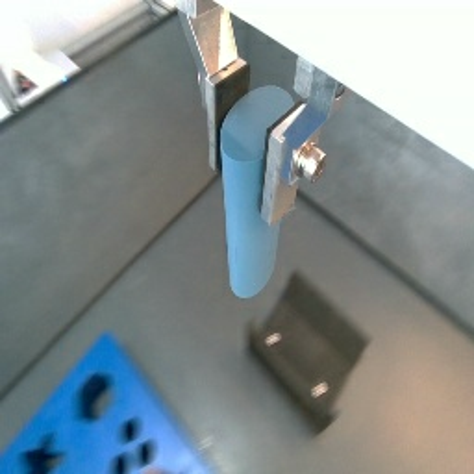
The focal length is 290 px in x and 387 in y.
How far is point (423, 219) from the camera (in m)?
0.415
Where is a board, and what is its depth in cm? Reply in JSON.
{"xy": [82, 424], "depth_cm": 32.3}
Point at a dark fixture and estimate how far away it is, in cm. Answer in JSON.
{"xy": [306, 352], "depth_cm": 39.3}
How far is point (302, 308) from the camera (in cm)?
41.2
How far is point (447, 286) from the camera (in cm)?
41.2
